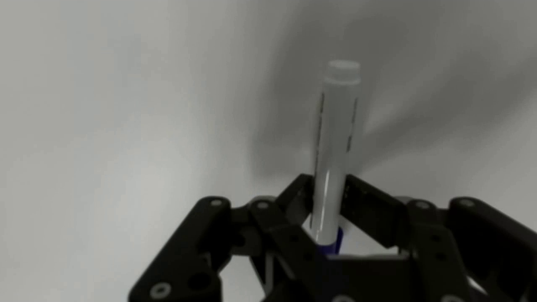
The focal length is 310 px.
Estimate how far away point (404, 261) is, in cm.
8.9
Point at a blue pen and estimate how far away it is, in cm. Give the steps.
Position in the image: (333, 155)
Opposite edges: (315, 155), (347, 158)
Size in pixels = sqrt((347 - 315)**2 + (158 - 155)**2) = 32 px
Physical size ~ 1.5 cm
Depth = focal length * physical size / size in pixels = 310 * 1.5 / 32 = 14.5 cm
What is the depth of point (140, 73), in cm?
15.4
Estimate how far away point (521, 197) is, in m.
0.192
